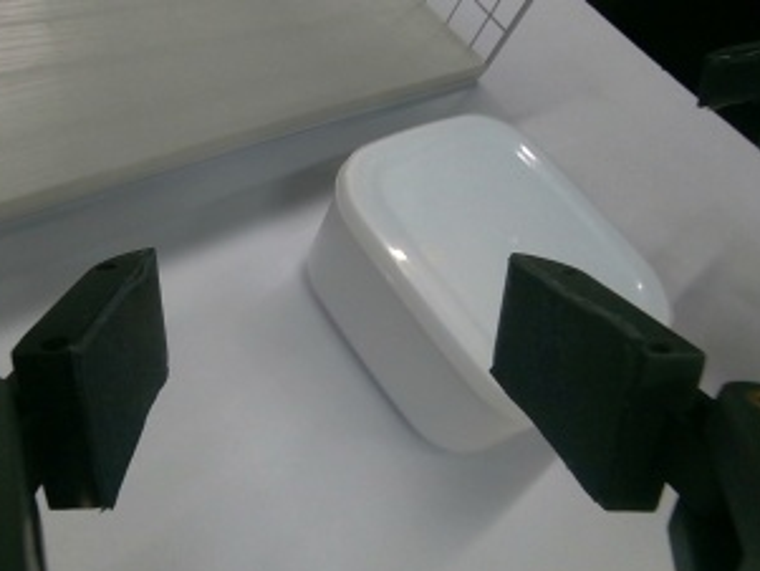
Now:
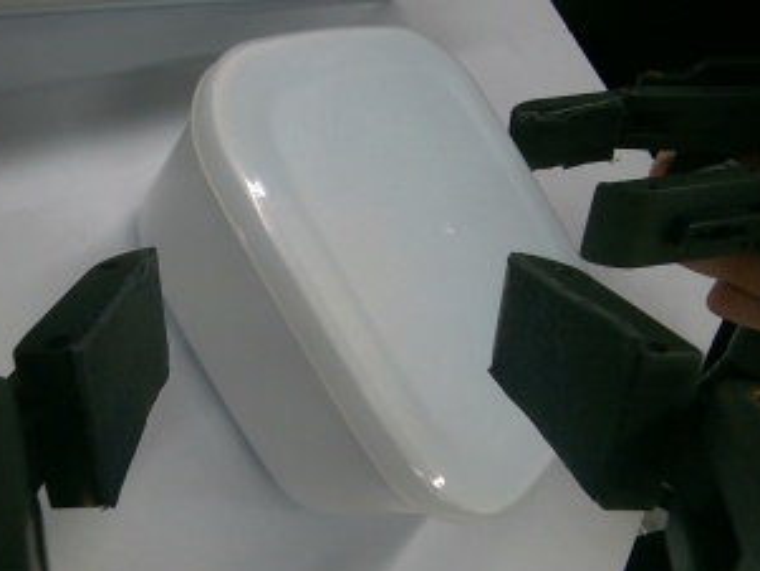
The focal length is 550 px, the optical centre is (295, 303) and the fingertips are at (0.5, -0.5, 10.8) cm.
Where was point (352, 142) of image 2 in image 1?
[442, 193]
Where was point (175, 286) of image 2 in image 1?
[334, 305]
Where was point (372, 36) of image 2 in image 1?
[452, 124]
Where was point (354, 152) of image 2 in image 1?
[444, 200]
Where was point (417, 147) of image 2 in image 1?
[492, 193]
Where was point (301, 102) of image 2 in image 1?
[404, 172]
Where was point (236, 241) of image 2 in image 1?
[376, 269]
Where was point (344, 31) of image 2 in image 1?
[431, 124]
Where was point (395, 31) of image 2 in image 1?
[469, 118]
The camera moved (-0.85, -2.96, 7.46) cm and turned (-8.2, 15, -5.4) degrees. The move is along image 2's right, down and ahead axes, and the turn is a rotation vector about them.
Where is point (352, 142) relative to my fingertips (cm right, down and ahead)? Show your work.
In image 1: (442, 193)
Lens distortion: small
Corrected for the turn = (442, 193) rotated by (8.2, -15, 5.4) degrees = (311, 121)
Shift in x = 311 - 352 = -41 px
Pixels from centre = 311 - 295 = 16 px
Depth = (focal length * move right - pixels from centre * move ahead) / shift = (550 * (-0.85) - 16 * 7.46) / (-41) = (-467.5 - 119.36) / (-41) = -586.86 / (-41) = 14.3 cm
Right of the camera = (x - centre x) * depth / focal length = (352 - 295) * 14.3 / 550 = 1.5 cm
Down from the camera = (y - centre y) * depth / focal length = (142 - 303) * 14.3 / 550 = -4.2 cm
Offset = (right, down, depth) - fingertips = (1.5, -4.2, 14.3) - (0.5, -0.5, 10.8) = (1.0, -3.7, 3.5) cm
If I closed now, would that point be between the fingertips? no
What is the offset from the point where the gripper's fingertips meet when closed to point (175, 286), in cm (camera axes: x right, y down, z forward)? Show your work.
In image 1: (334, 305)
Lens distortion: small
Corrected for the turn = (334, 305) rotated by (8.2, -15, 5.4) degrees = (192, 222)
Shift in y = 222 - 286 = -64 px
Pixels from centre = 222 - 303 = -81 px
Depth = (focal length * move down - pixels from centre * move ahead) / shift = (550 * (-2.96) - (-81) * 7.46) / (-64) = (-1628 - (-604.26)) / (-64) = -1023.74 / (-64) = 16.0 cm
Right of the camera = (x - centre x) * depth / focal length = (175 - 295) * 16.0 / 550 = -3.5 cm
Down from the camera = (y - centre y) * depth / focal length = (286 - 303) * 16.0 / 550 = -0.5 cm
Offset = (right, down, depth) - fingertips = (-3.5, -0.5, 16.0) - (0.5, -0.5, 10.8) = (-4.0, 0.0, 5.2) cm
If I closed now, would that point be between the fingertips? no
